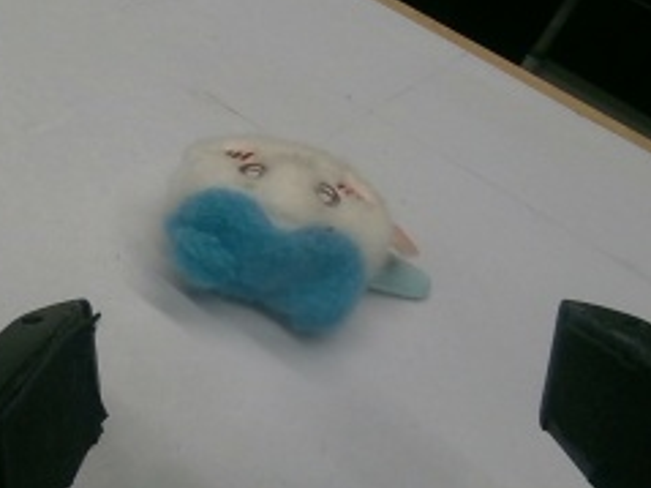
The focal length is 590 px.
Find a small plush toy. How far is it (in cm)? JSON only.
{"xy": [284, 238], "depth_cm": 15.0}
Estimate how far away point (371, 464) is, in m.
0.14
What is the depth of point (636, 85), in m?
1.31
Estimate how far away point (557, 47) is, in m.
1.34
